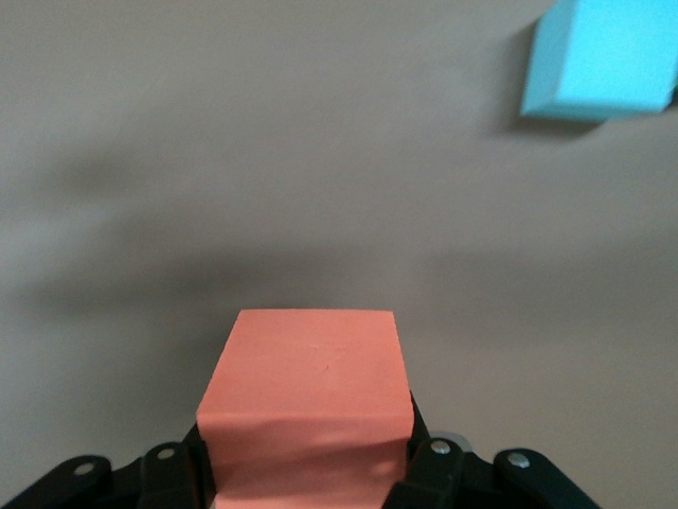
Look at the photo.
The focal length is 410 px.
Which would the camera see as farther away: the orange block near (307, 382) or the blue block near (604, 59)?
the blue block
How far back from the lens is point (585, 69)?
218 mm
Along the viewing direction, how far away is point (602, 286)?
299 mm
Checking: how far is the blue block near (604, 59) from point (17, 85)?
394 mm
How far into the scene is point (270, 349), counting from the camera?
146 mm
